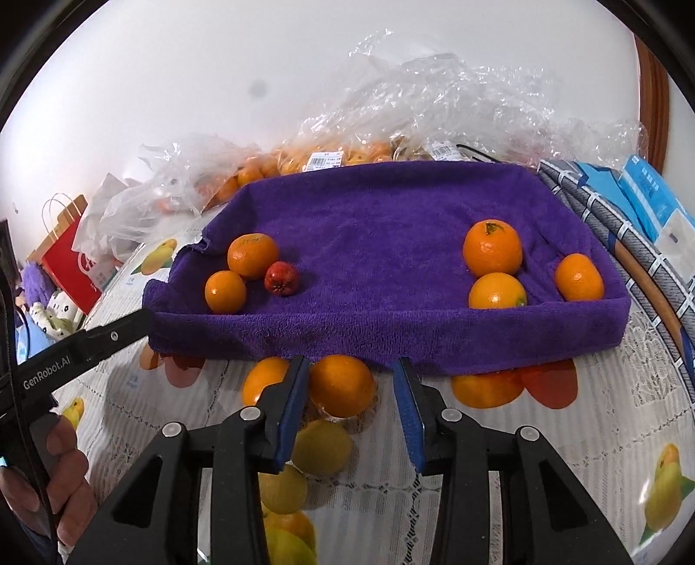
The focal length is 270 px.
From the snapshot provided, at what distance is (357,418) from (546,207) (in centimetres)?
23.2

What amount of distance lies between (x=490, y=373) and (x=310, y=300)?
12.4 centimetres

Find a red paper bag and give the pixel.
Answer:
(70, 260)

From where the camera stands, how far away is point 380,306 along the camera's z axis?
0.169 m

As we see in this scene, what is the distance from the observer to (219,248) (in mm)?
217

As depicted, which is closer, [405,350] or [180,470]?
[180,470]

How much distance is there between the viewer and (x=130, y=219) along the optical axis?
22.4cm

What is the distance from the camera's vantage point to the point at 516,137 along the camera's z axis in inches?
11.05

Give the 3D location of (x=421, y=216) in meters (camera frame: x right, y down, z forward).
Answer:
(0.063, -0.073, 0.233)

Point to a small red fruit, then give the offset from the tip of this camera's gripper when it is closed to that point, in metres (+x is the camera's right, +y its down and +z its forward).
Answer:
(281, 278), offset (-0.049, -0.048, 0.048)

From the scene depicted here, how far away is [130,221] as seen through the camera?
225mm

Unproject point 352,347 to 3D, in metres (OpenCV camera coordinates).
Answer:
(0.000, 0.025, 0.129)

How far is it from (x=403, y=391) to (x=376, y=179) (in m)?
0.234

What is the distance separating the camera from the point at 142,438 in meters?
0.123

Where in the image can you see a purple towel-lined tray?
[391, 339]

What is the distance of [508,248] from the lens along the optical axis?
0.146m

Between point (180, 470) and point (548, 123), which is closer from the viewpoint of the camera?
point (180, 470)

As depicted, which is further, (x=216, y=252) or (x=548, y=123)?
(x=548, y=123)

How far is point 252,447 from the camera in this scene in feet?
0.211

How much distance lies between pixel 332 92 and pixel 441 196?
0.848 feet
